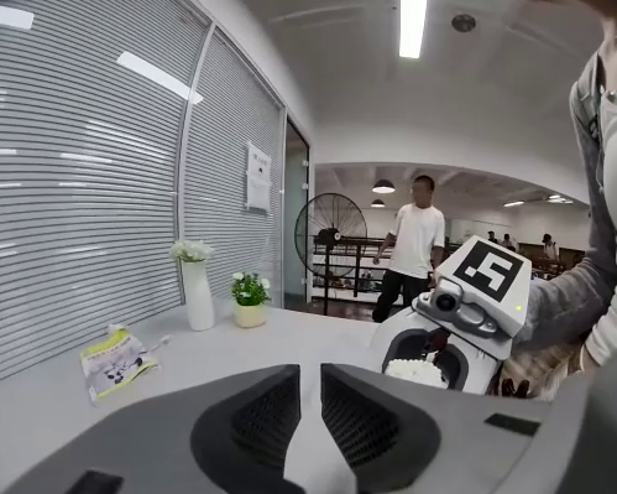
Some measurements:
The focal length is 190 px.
<question>What is the direct line distance between pixel (387, 326) and pixel (193, 199)?
[a] 184.5 cm [b] 326.9 cm [c] 579.4 cm [d] 104.1 cm</question>
<answer>d</answer>
<question>Say the depth of pixel (396, 144).
[a] 453.6 cm [b] 134.5 cm [c] 247.0 cm [d] 73.2 cm</question>
<answer>c</answer>
<question>depth of pixel (198, 109)
[a] 83.1 cm [b] 49.4 cm</question>
<answer>a</answer>
<question>Out of pixel (193, 199) and pixel (458, 216), which is closer in?
[a] pixel (193, 199) [b] pixel (458, 216)</question>
<answer>a</answer>
<question>does pixel (387, 326) exceed 7 cm in distance from the camera
[a] No [b] Yes</question>
<answer>b</answer>
<question>Which is nearer in depth, pixel (245, 260) or pixel (271, 320)?
[a] pixel (271, 320) [b] pixel (245, 260)</question>
<answer>a</answer>
<question>Compute the norm of the vector from pixel (271, 320) to pixel (245, 260).
[a] 114.9 cm [b] 173.6 cm [c] 76.0 cm [d] 262.3 cm</question>
<answer>c</answer>
